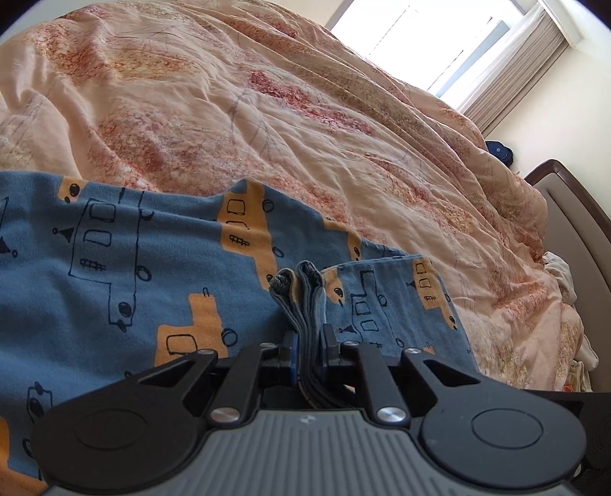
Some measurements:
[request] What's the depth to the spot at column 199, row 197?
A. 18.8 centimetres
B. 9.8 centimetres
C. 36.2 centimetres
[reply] A
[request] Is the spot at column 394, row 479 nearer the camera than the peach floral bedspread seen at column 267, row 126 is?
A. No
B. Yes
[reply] B
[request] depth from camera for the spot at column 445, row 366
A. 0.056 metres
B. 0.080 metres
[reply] B
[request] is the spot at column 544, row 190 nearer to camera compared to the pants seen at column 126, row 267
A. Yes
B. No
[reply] B
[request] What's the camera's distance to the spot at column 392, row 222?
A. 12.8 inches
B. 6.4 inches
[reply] A
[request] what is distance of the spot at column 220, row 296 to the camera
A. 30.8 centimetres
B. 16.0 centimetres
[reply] B
